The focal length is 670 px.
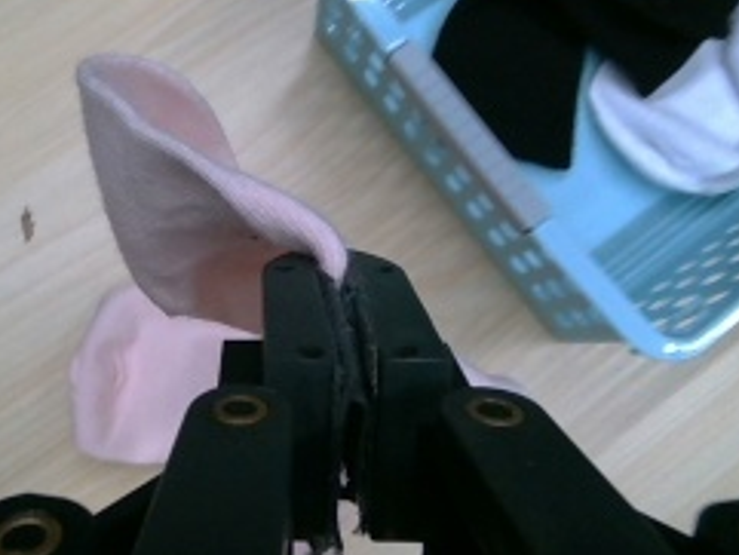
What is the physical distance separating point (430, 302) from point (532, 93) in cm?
11.2

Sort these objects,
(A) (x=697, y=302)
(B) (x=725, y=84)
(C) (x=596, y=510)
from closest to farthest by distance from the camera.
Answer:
(C) (x=596, y=510), (A) (x=697, y=302), (B) (x=725, y=84)

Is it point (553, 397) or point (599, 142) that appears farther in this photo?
point (599, 142)

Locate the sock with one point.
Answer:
(194,219)

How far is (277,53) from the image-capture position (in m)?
0.320

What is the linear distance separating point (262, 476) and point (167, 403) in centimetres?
24.0

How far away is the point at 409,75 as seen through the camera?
0.788ft

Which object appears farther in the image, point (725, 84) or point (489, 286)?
point (725, 84)

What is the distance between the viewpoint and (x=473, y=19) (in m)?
0.329

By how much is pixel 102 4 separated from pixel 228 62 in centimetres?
6.9

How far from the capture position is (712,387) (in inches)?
13.12

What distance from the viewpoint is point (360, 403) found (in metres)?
0.086

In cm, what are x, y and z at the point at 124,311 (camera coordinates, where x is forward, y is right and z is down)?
(28.2, -10.8, 1.5)

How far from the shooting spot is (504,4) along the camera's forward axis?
1.095ft

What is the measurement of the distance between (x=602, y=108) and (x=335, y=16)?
0.137 m

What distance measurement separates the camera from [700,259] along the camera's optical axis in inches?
12.41

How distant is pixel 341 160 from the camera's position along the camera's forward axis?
1.042ft

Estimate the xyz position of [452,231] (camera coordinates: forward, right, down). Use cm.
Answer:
(32.2, 3.7, -2.2)
